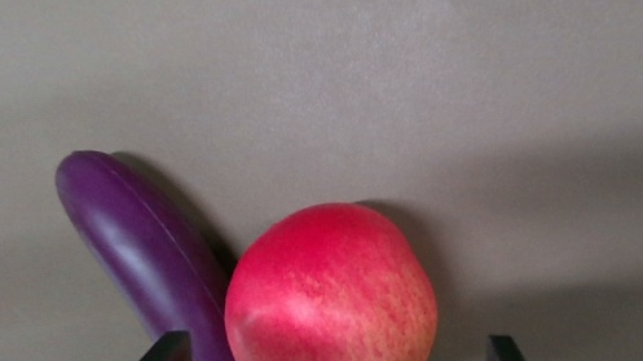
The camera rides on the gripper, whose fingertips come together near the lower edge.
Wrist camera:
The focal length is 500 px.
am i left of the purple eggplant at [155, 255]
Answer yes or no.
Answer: No
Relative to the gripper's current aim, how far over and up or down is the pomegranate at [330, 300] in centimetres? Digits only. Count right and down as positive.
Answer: (-0.3, -1.8)
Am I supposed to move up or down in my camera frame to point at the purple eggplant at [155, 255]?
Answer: up
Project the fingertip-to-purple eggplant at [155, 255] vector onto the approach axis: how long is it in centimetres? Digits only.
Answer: 5.0
